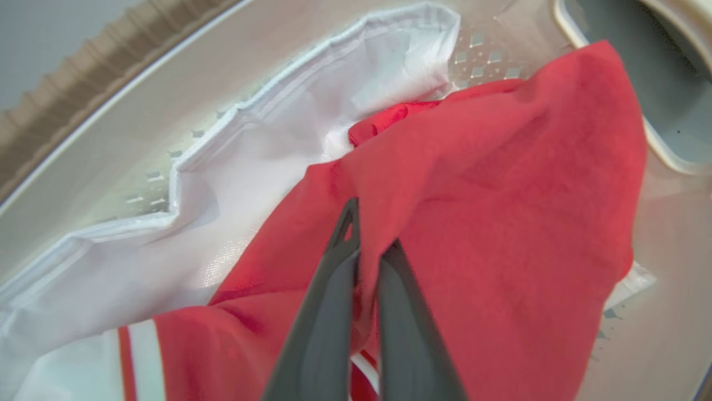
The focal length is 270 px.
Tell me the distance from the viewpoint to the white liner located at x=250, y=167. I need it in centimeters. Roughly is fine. 14 cm
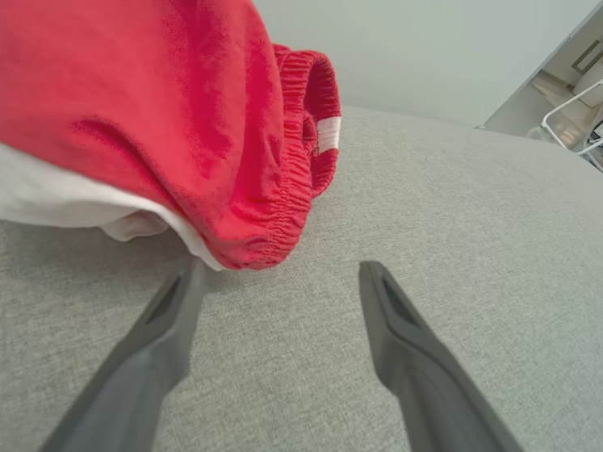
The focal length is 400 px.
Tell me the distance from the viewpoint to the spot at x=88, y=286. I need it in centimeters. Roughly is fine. 14 cm
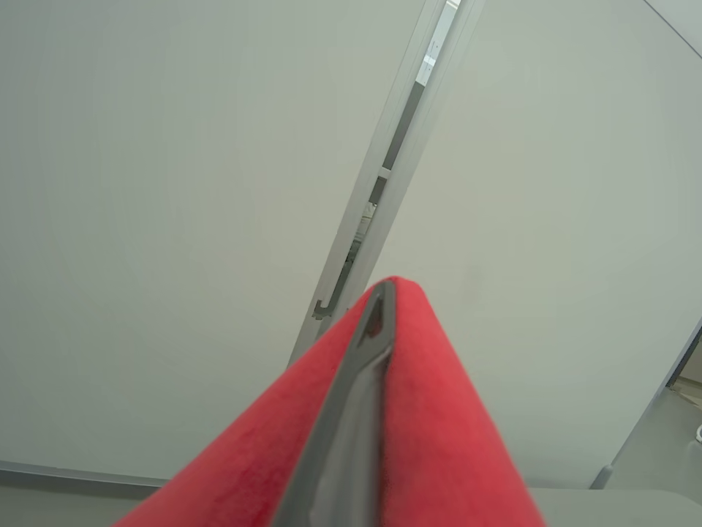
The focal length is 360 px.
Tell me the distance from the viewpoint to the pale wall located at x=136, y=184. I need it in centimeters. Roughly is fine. 53 cm
